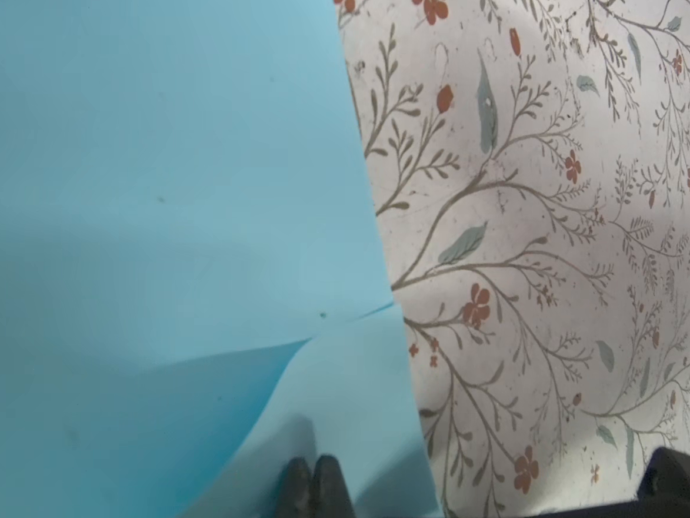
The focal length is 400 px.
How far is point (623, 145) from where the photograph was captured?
0.730ft

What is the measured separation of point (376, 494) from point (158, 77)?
113 mm

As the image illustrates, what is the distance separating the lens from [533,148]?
0.165 metres

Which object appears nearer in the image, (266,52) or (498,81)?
(266,52)

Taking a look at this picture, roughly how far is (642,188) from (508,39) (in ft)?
0.477

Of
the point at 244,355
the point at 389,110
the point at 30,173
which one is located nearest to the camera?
the point at 30,173

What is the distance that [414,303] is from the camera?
0.406ft

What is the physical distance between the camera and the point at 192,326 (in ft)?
0.260

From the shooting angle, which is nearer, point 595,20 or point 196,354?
point 196,354

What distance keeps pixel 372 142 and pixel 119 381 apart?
0.270 feet

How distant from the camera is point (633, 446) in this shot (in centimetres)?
24.5

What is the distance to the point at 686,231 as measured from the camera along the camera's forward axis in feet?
0.974

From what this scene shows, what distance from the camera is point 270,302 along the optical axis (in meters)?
0.090

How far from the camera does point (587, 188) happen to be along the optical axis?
19.7 centimetres

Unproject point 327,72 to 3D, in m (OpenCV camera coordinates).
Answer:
(-0.005, -0.044, 0.099)

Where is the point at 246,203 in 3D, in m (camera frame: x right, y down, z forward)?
(-0.023, -0.012, 0.086)

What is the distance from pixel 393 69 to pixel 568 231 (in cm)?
11.8
